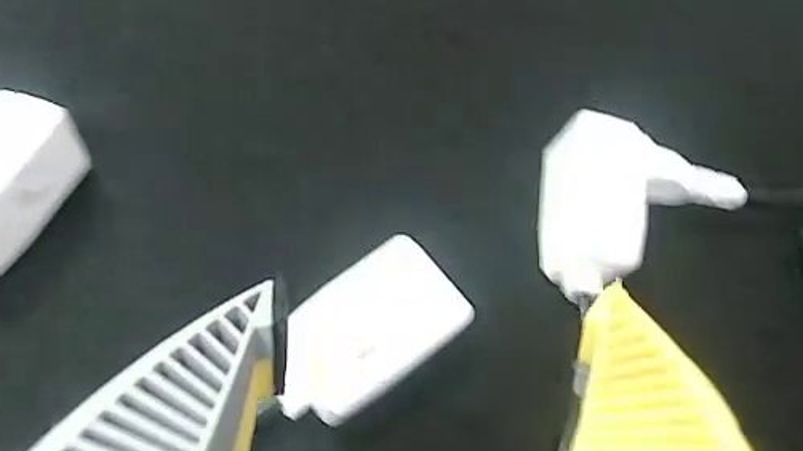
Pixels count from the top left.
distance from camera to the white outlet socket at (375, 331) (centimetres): 20
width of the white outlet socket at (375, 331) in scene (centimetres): 3
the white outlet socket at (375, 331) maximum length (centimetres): 6
